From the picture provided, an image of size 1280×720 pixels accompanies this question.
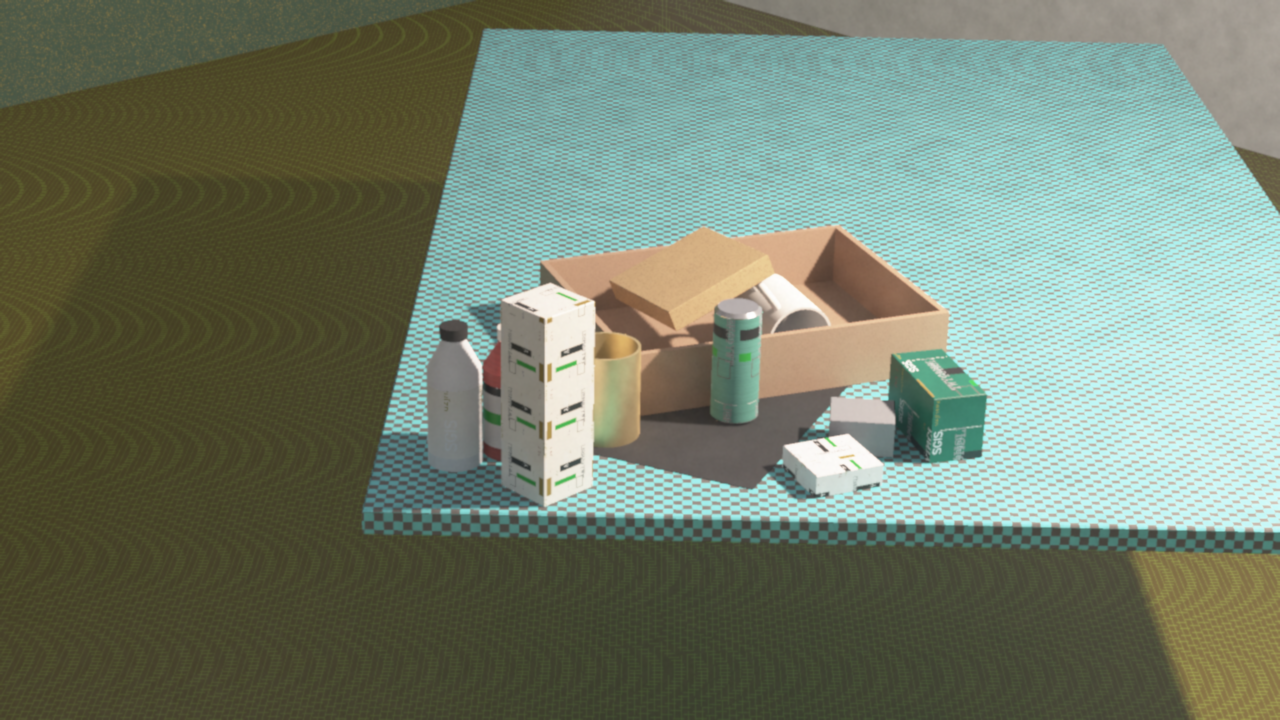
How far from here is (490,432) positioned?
249.7cm

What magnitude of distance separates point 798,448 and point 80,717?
1273mm

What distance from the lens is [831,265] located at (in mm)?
2977

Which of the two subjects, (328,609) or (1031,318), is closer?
(1031,318)

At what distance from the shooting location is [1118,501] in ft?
8.037

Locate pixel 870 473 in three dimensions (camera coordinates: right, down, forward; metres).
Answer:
(0.242, 0.119, 2.457)

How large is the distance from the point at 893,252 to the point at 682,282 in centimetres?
48.6

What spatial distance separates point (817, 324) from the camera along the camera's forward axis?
275.3 centimetres

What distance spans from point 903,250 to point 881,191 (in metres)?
0.228

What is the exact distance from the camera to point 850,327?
2.670 m

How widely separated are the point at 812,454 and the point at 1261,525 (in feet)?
1.535

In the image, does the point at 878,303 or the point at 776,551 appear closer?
the point at 878,303

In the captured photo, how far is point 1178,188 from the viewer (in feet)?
10.969

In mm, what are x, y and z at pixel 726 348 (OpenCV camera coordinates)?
(95, -13, 2558)

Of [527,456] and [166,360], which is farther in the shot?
[166,360]

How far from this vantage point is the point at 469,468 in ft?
8.154

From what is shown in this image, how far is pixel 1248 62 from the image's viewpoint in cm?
551.9

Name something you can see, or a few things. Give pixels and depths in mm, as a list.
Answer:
- box [691,277]: 2705 mm
